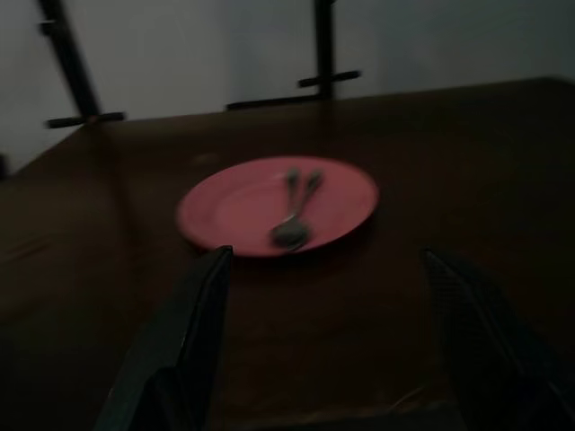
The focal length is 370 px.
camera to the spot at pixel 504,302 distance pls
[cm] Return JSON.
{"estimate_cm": 8.0}
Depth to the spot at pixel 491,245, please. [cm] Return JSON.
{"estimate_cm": 31.0}
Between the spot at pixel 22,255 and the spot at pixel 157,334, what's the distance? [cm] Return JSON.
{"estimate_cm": 37.0}
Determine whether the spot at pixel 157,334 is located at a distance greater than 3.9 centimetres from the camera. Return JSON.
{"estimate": true}
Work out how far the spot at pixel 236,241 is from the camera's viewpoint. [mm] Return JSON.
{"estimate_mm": 329}
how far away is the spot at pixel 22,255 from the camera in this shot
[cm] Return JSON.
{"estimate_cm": 35.8}
